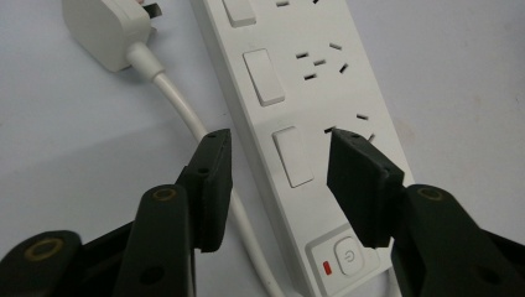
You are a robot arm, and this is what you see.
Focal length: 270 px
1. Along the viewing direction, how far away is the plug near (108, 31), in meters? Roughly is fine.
0.12 meters
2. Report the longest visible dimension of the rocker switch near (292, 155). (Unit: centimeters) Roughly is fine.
3 centimeters
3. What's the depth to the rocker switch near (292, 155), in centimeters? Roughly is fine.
14 centimeters
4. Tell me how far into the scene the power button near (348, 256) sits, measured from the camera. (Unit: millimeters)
136 millimeters
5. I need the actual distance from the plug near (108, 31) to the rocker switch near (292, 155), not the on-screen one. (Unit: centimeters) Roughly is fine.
10 centimeters
